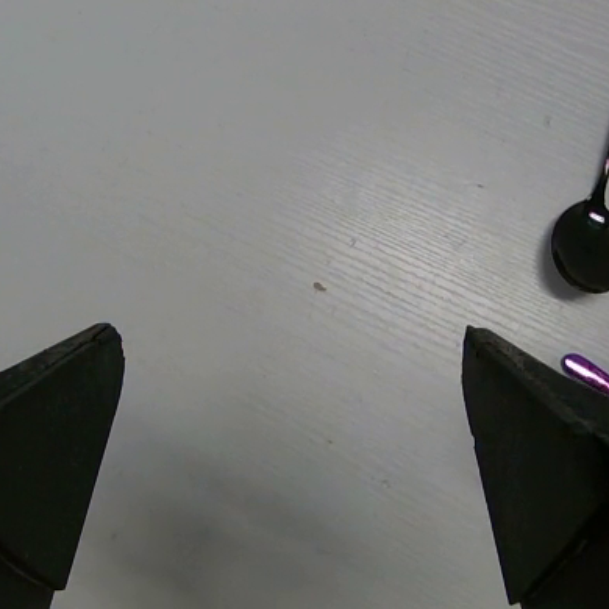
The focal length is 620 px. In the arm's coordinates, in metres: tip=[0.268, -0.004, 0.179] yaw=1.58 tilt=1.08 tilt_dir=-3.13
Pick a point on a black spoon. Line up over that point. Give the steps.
Black spoon: pixel (589, 235)
Going straight down, the gripper lands at: (307, 367)
Error right in the picture ≈ 0.143 m
Error up in the picture ≈ 0.065 m
Picture right, in the arm's axes = (cos(yaw), sin(yaw)) = (cos(1.58), sin(1.58)) = (-0.009, 1.000)
Picture up, in the arm's axes = (-sin(yaw), cos(yaw)) = (-1.000, -0.009)
Move = error right · picture right + error up · picture up = 0.143 · (-0.009, 1.000) + 0.065 · (-1.000, -0.009) = (-0.066, 0.142) m
Goal = tip + move = (0.268, -0.004) + (-0.066, 0.142) = (0.202, 0.138) m
Distance to move = √((-0.066)² + 0.142²) = 0.157 m
Lined up already (within 0.02 m)? 0.157 ≥ 0.02, so no
